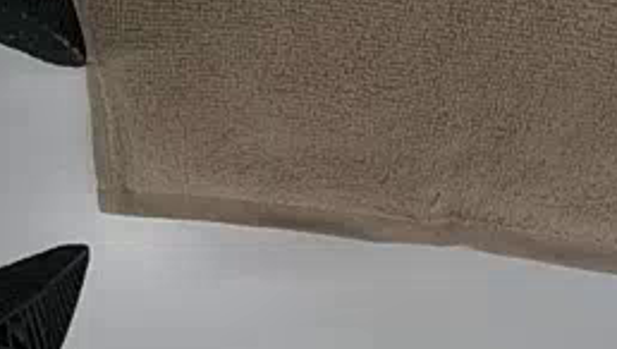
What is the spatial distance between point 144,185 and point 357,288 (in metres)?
0.11

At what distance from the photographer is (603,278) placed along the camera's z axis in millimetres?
247

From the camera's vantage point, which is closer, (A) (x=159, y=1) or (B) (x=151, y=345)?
(A) (x=159, y=1)

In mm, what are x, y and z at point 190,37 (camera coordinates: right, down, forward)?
(-43, -50, 185)

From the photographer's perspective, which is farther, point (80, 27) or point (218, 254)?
point (218, 254)

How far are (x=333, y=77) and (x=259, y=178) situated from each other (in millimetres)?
55

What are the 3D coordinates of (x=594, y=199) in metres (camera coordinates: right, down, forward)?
(0.117, 0.010, 0.221)

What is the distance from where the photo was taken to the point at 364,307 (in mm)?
265

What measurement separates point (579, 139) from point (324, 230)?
4.31 inches

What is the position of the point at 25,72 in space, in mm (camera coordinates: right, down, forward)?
(-114, -41, 199)

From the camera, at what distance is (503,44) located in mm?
184

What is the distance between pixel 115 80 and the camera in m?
0.20

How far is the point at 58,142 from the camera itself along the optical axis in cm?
21.7

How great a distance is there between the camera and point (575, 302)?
0.26 metres

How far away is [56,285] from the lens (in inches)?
6.32

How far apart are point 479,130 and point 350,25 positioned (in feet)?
0.22

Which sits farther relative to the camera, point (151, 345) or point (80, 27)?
point (151, 345)

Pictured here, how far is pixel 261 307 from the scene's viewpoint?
26.9cm

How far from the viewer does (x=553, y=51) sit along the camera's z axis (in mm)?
184

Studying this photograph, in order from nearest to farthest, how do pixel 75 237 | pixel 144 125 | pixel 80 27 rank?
pixel 80 27 < pixel 144 125 < pixel 75 237

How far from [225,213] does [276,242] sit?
0.03m

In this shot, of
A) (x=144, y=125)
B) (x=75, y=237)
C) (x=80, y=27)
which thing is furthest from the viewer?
(x=75, y=237)
